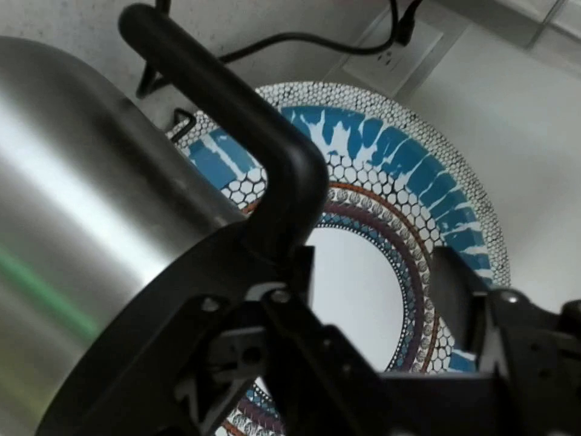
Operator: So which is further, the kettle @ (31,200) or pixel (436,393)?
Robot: kettle @ (31,200)
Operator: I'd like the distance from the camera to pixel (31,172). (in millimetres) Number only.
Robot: 155
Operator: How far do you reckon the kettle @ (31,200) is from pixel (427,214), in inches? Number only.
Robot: 12.7
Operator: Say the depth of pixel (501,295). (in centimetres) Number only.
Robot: 12.4
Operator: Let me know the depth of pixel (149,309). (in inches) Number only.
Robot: 5.7
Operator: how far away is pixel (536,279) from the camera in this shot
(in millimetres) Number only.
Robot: 534
